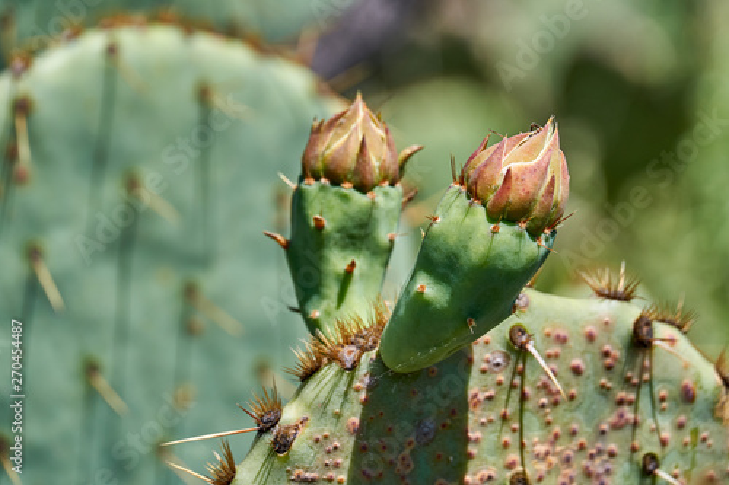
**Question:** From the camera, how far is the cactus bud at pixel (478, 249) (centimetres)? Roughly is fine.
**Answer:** 31 cm

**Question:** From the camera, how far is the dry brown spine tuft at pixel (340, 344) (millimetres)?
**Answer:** 348 mm

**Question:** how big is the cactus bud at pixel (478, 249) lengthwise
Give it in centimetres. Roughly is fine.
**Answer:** 7 cm

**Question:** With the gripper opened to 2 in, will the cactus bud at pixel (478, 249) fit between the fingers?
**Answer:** yes

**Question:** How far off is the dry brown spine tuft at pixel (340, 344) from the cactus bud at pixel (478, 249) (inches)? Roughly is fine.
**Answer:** 2 in

